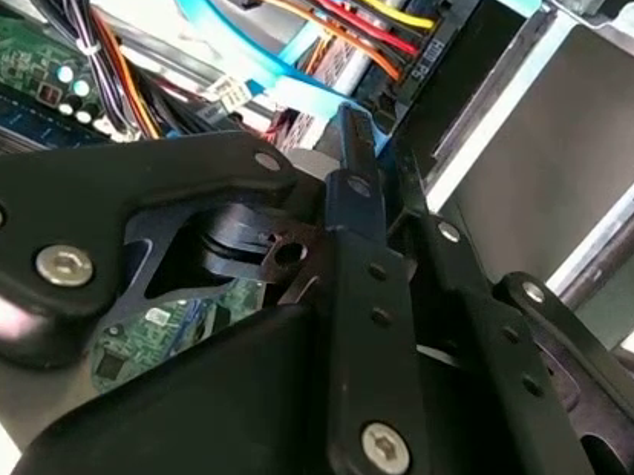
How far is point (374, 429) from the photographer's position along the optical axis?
0.223 ft

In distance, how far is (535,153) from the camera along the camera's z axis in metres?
0.253

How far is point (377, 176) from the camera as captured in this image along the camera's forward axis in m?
0.125

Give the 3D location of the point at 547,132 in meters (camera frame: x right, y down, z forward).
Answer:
(0.097, -0.044, 0.250)

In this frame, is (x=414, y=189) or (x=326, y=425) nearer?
(x=326, y=425)

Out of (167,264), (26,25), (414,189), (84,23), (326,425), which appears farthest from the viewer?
(26,25)

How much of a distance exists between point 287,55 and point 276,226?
0.158 metres

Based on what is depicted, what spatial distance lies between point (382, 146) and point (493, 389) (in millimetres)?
89

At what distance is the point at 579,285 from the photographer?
0.169m

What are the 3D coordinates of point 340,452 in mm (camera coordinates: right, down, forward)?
(2, 22, 64)

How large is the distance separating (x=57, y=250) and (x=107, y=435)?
0.076 feet

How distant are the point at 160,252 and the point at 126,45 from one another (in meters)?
0.237

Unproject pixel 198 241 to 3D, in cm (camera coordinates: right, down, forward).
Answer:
(-2.1, 0.1, 10.8)

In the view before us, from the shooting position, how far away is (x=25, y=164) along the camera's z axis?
0.081 meters

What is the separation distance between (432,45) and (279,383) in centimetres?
9.8

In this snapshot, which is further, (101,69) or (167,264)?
(101,69)

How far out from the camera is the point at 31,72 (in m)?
0.296

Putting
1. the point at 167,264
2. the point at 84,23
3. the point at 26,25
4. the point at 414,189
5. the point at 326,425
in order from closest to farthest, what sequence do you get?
the point at 326,425
the point at 167,264
the point at 414,189
the point at 84,23
the point at 26,25

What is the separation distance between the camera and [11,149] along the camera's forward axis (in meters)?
0.314

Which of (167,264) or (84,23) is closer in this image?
(167,264)

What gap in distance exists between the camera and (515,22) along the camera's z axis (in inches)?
5.88

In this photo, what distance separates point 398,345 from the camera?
82 mm

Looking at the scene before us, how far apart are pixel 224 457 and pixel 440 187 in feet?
0.396
